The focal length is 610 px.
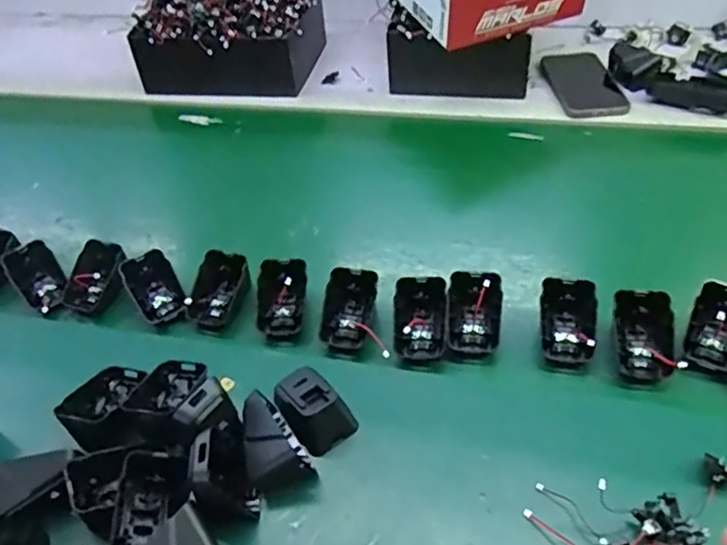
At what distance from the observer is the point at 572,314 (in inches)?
20.14

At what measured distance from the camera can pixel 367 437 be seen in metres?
0.465

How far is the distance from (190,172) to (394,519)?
22.48 inches

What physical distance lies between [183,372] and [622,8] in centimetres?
83.1

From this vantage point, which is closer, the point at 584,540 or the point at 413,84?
the point at 584,540

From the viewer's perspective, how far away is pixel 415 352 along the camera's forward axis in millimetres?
516

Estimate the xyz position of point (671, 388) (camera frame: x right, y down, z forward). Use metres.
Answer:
(0.241, 0.091, 0.481)

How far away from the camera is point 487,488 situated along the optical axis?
1.390 ft

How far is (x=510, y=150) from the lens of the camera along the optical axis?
2.450 ft

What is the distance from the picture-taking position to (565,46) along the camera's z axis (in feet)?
2.925

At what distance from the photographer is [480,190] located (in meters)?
0.772

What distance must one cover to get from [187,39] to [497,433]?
62.9cm

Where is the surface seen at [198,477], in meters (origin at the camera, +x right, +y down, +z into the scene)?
(-0.104, 0.129, 0.387)

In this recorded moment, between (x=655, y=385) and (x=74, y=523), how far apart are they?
0.447 meters

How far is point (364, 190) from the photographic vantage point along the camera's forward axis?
0.790 meters

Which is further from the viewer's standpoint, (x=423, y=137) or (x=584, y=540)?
(x=423, y=137)

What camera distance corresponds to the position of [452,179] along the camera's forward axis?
0.761 meters

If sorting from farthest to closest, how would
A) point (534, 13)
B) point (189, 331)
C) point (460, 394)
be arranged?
point (534, 13)
point (189, 331)
point (460, 394)

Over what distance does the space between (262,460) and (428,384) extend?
14.7cm

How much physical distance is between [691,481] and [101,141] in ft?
2.578

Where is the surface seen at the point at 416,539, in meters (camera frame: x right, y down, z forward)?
(0.035, 0.177, 0.407)

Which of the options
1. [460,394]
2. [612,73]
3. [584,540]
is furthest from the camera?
[612,73]

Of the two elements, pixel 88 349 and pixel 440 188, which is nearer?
pixel 88 349
